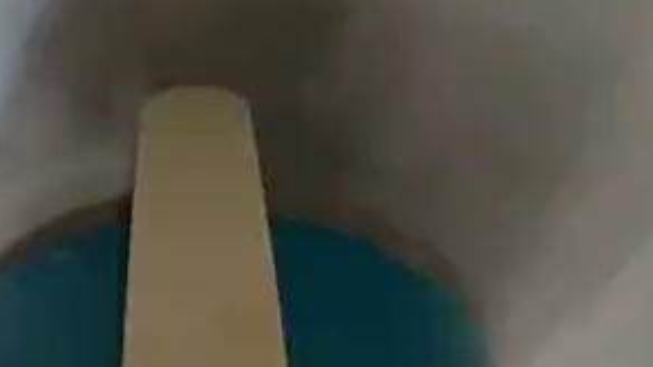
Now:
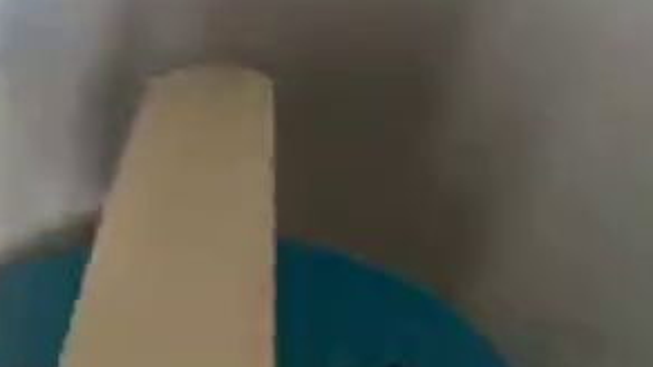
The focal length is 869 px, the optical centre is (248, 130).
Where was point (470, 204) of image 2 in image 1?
out of view
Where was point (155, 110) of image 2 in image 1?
moved
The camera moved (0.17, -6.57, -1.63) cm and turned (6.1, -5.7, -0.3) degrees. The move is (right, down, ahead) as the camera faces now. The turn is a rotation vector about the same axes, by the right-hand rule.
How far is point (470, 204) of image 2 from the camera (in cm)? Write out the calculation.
Match in image 1: out of view, so can't triangulate
Depth ≈ 25.5 cm
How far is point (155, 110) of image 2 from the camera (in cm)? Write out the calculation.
Match in image 1: it moved, so can't triangulate
Depth ≈ 20.3 cm
